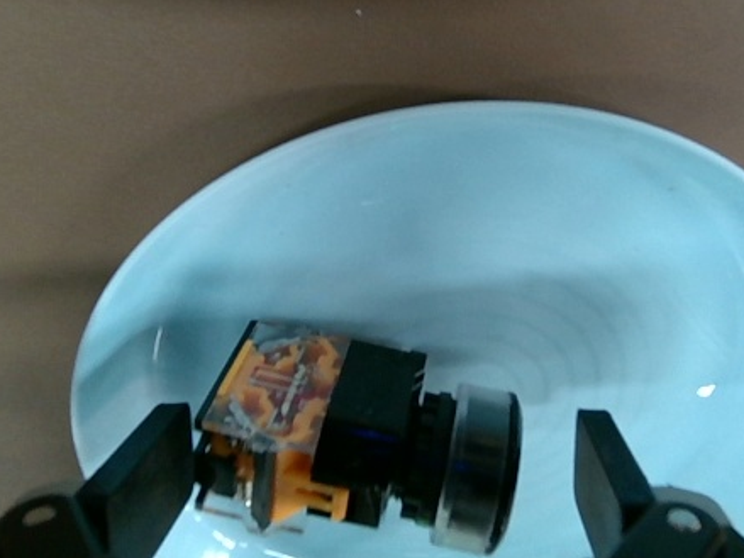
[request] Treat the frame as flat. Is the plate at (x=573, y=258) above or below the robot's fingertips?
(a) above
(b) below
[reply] (a) above
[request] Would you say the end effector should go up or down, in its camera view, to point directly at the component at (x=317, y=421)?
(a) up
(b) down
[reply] (a) up
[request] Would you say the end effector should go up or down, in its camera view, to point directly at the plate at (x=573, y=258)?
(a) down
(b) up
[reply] (b) up
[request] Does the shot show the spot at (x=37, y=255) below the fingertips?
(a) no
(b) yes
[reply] (a) no
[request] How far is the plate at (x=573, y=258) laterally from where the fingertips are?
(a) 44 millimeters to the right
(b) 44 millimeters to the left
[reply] (a) 44 millimeters to the right
